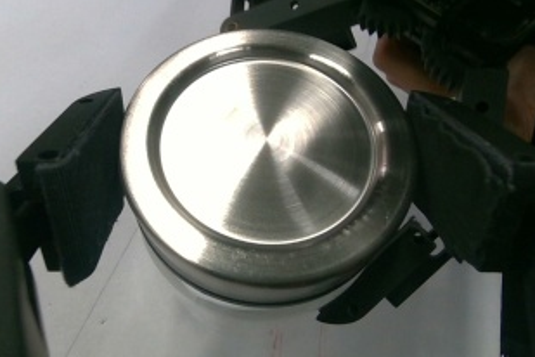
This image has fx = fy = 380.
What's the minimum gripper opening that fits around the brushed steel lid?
67 millimeters.
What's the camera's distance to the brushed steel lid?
88 millimeters.
